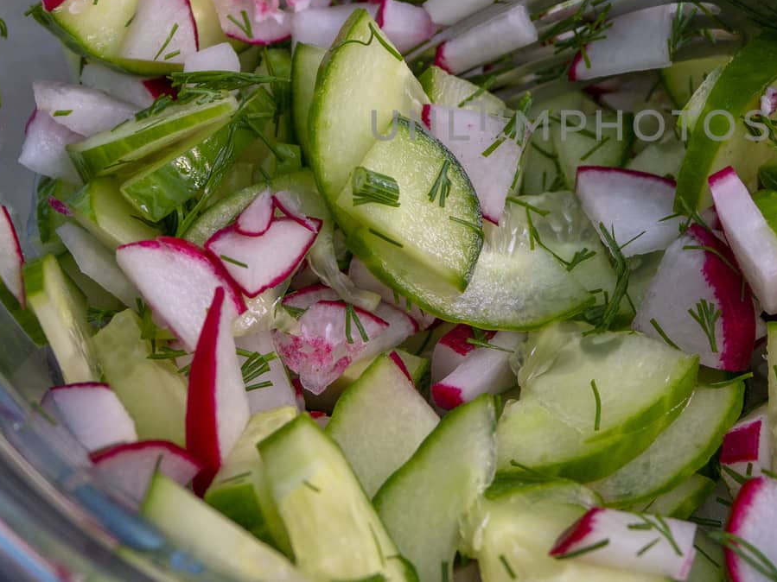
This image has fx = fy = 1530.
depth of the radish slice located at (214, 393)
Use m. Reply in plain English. Relative to the camera, the radish slice located at (214, 393) sits at a depth of 0.229 m.
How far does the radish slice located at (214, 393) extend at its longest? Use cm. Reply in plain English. Based on the photo, the length of the radish slice located at (214, 393) is estimated at 3.1 cm.
